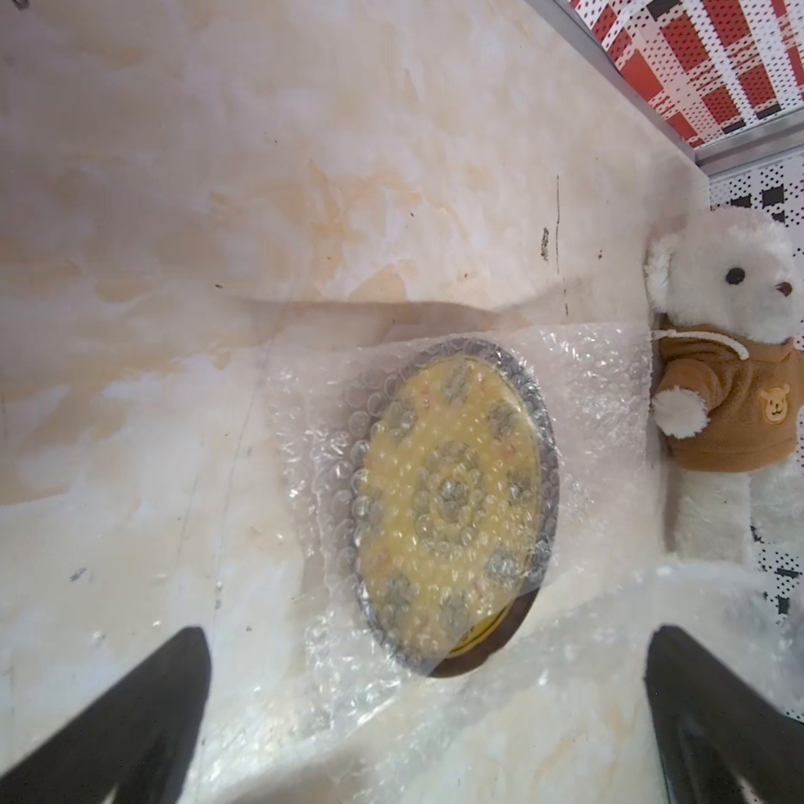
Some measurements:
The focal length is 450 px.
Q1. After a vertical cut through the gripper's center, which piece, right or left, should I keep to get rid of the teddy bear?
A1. left

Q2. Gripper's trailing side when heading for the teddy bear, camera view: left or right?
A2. left

